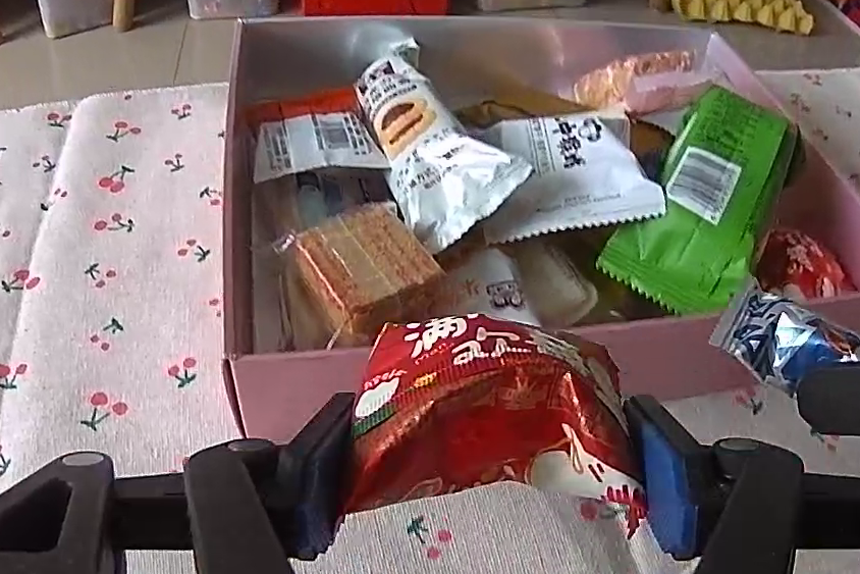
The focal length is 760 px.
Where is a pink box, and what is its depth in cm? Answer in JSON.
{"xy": [286, 55], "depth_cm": 33.4}
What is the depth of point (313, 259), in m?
0.218
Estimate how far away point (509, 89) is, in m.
0.376
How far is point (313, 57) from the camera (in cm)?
34.0
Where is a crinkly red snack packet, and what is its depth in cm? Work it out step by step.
Location: (462, 400)
Opposite edges: (355, 409), (627, 431)
Apparent size = sqrt((627 - 355)^2 + (431 - 409)^2) = 273 px
Physical size ≈ 4.6 cm
Distance = focal length * physical size / apparent size = 760 * 4.6 / 273 = 12.8 cm
